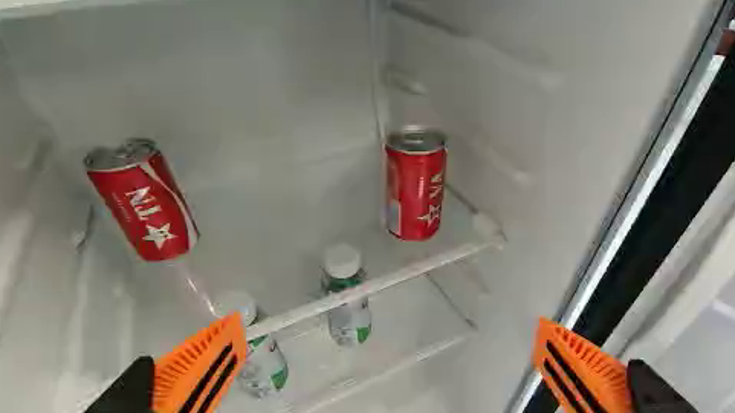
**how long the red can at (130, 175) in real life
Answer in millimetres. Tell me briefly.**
I'd say 106 mm.

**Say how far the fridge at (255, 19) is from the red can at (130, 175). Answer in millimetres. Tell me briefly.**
Straight line: 233 mm.

